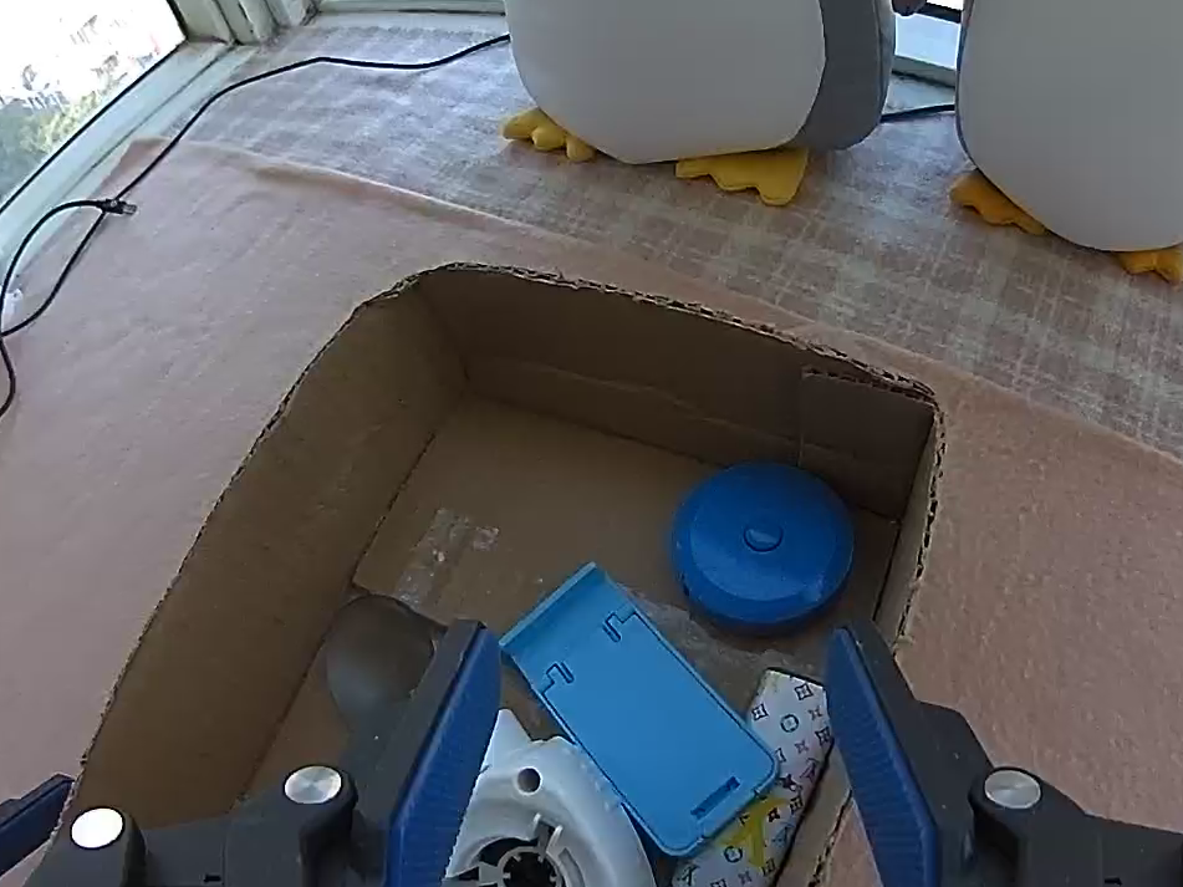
Am I right that the blue round lid @ (x=764, y=539) is wider than 2 cm? Yes.
Which is farther away in this picture, the blue round lid @ (x=764, y=539) or the cardboard box @ (x=487, y=432)? The cardboard box.
